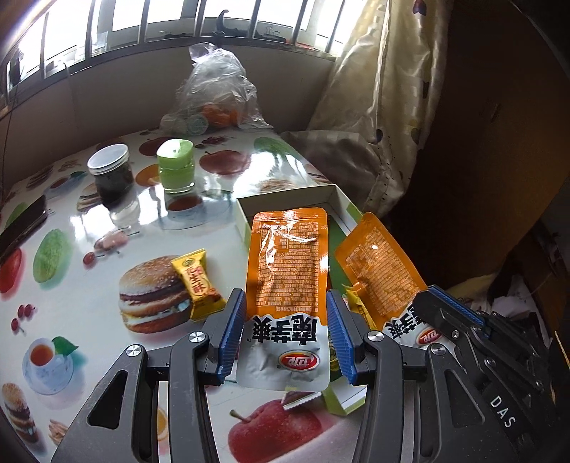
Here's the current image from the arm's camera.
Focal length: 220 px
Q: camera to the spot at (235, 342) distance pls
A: ~87 mm
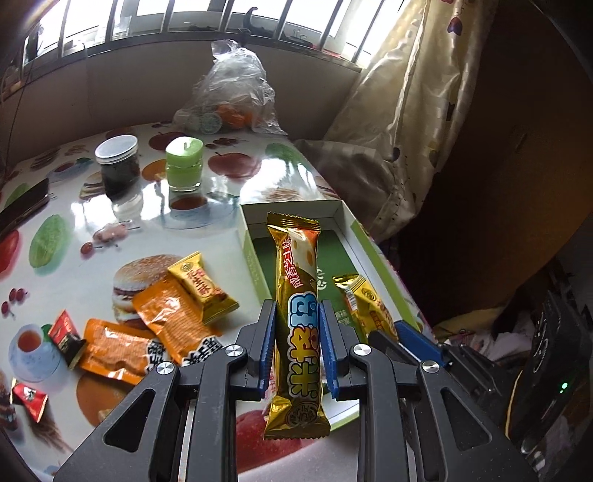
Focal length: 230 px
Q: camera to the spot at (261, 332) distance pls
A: ~90 mm
